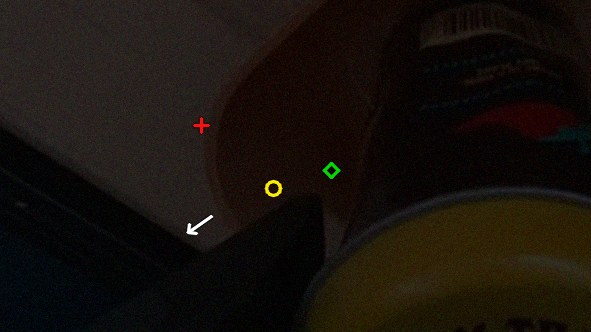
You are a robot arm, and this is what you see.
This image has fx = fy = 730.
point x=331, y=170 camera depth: 0.192 meters
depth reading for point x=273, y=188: 0.186 meters
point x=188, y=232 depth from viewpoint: 0.230 meters
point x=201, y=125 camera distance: 0.212 meters
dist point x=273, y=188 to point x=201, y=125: 0.037 meters
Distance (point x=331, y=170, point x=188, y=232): 0.058 meters
